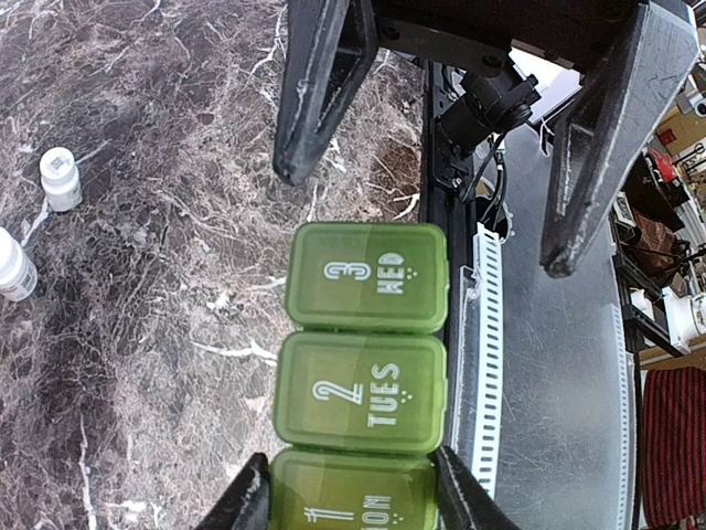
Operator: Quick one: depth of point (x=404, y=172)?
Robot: 41.7 cm
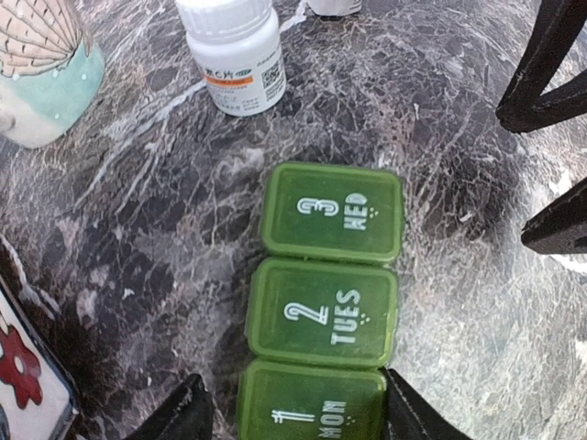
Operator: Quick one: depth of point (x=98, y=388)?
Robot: 10.2 cm
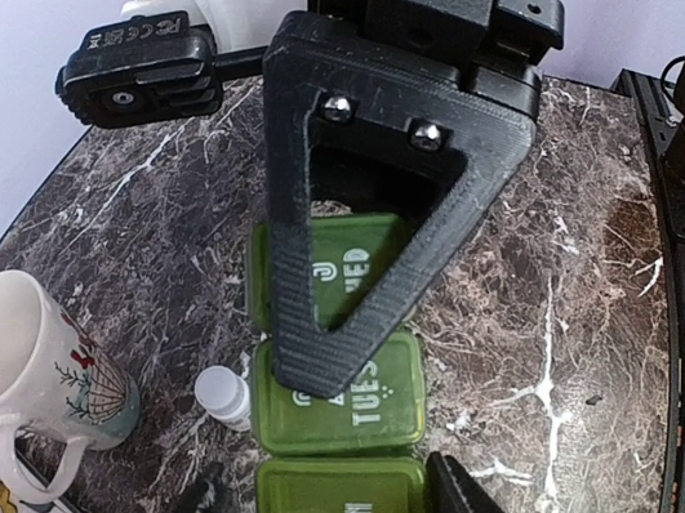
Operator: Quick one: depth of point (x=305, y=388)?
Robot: 9.3 cm
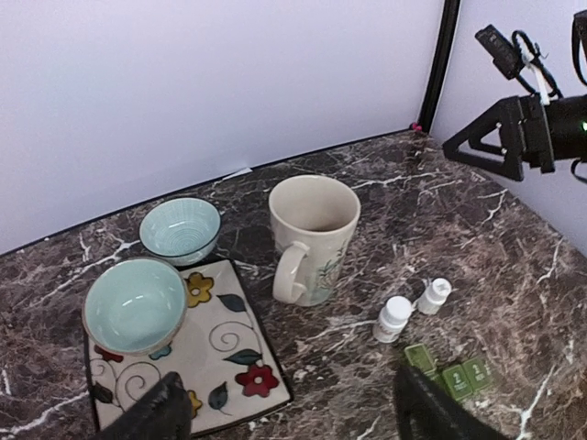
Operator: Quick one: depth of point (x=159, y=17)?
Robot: 36.9 cm
